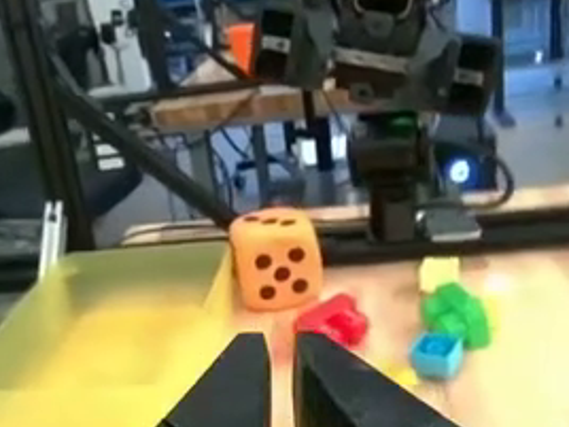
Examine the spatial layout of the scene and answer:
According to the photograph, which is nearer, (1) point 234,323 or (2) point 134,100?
(1) point 234,323

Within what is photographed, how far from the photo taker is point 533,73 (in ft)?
13.83

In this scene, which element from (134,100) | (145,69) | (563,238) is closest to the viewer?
(563,238)

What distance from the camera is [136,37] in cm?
252.9

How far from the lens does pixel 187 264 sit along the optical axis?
702 millimetres

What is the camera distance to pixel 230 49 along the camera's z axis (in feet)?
6.85

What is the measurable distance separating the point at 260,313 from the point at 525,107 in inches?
145.87

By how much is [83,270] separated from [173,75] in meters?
1.48

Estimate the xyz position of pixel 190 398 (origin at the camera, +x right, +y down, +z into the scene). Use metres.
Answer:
(-0.011, 0.022, 0.080)

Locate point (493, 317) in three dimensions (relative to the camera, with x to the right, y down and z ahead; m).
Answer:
(0.176, 0.089, 0.599)

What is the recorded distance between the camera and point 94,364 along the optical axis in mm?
623

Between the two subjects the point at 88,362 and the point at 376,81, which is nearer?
the point at 376,81

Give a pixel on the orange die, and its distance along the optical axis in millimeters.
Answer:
(274, 262), 670 millimeters

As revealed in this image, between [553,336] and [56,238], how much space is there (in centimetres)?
49.9

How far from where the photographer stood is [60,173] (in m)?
0.76

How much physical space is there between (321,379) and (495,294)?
550 millimetres

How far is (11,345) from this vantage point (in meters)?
0.58

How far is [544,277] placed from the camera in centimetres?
67.8
